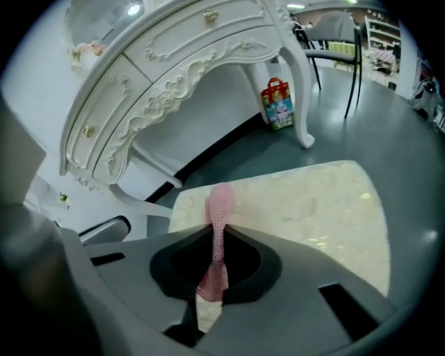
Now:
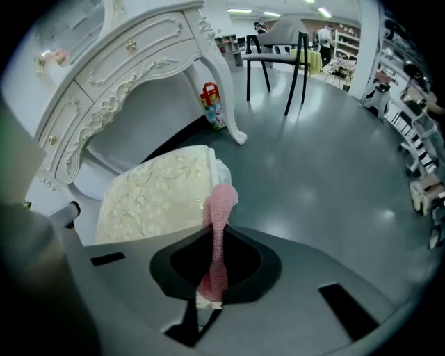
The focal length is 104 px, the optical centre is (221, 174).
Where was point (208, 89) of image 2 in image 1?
[272, 85]
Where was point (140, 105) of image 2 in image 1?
[194, 100]
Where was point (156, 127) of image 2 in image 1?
[209, 125]
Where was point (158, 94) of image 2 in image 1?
[214, 89]
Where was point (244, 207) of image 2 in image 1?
hidden
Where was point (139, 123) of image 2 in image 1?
[192, 120]
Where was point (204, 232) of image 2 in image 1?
on the gripper
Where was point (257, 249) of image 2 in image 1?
on the gripper
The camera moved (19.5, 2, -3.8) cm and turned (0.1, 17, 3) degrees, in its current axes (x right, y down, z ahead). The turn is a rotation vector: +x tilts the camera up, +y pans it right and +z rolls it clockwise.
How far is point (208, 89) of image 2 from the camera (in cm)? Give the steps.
In image 1: (272, 85)
Lens distortion: too large to triangulate
Depth ≈ 53.1 cm
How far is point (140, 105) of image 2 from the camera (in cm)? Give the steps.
In image 1: (194, 100)
Lens distortion: too large to triangulate
Depth ≈ 52.3 cm
